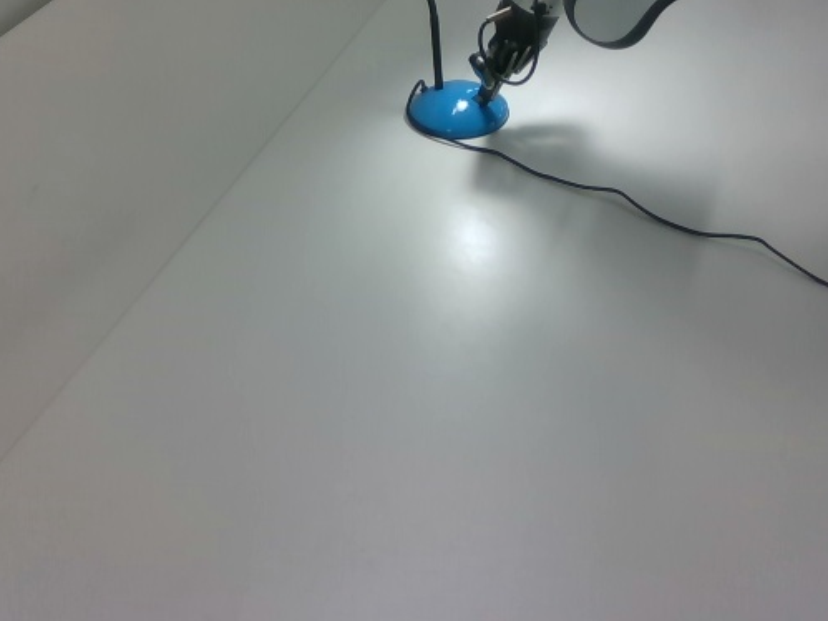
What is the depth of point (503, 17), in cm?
123.8
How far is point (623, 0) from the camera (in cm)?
104.1
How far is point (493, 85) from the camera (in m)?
1.340
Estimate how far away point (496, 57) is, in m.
1.277
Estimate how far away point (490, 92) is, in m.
1.350
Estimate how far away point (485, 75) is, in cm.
128.8
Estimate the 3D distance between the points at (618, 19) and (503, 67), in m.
0.261
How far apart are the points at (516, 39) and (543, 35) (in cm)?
3.3
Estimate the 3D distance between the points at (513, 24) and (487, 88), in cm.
13.0
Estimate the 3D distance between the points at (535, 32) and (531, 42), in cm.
1.7
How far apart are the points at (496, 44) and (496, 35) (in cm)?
1.2
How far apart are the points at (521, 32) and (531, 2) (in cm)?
5.1
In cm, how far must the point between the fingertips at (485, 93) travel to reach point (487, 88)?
2.8
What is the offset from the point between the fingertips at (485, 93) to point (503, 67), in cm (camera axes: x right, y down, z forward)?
1.5, -2.5, -7.1
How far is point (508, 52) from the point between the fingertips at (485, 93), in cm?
10.2
